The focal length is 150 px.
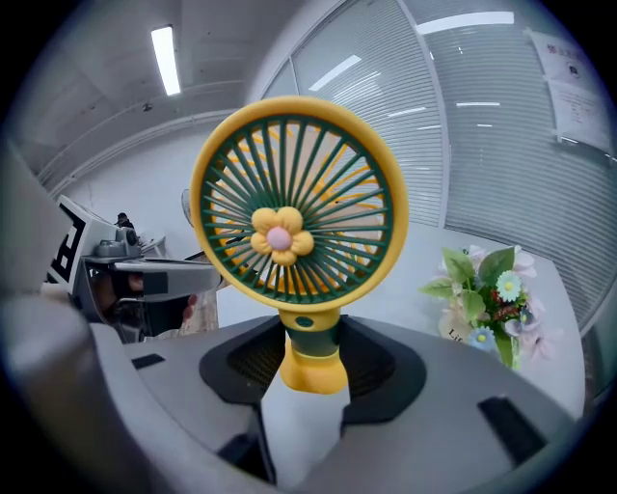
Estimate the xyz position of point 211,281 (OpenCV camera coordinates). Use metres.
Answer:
(-0.097, 0.035, 0.124)

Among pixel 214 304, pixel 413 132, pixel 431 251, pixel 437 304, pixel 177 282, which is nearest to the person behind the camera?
pixel 177 282

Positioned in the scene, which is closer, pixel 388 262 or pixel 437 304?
pixel 388 262

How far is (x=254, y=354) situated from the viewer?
6.6 cm

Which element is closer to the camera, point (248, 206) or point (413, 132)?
point (248, 206)

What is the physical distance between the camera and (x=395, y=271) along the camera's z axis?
414 millimetres

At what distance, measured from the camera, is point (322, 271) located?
75mm

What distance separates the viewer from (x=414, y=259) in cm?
44.5

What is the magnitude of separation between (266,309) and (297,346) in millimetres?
315

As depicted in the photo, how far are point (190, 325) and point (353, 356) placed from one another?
184.6cm

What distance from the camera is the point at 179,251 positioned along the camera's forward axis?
8.102ft

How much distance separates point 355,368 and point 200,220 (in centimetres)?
12.9

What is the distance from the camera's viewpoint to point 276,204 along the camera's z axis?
6.9 cm

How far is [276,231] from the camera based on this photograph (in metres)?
0.066

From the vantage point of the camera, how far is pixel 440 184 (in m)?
0.558

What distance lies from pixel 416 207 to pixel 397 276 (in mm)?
556

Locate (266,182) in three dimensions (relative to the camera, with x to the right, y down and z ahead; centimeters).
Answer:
(-2.1, -3.0, 6.5)
